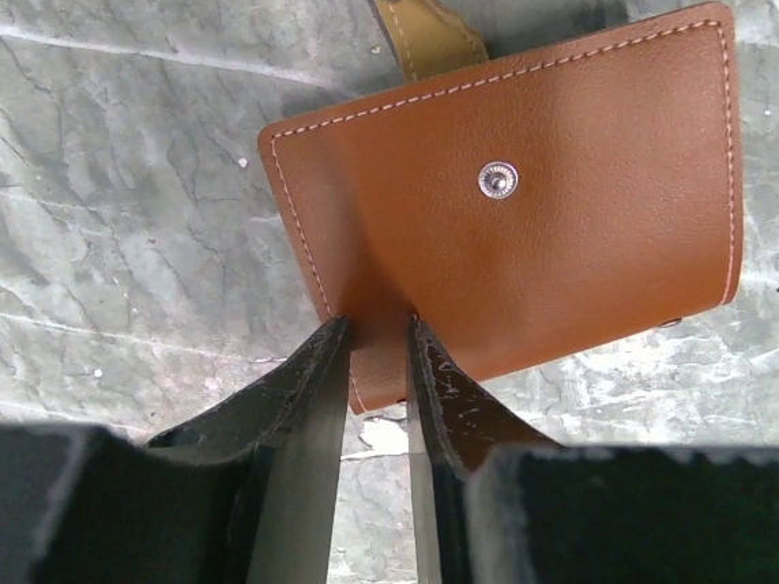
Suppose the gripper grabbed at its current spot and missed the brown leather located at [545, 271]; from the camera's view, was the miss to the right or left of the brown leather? Left
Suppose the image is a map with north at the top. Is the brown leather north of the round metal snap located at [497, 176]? No
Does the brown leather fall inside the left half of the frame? No
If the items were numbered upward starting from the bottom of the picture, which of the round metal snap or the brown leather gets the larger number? The round metal snap
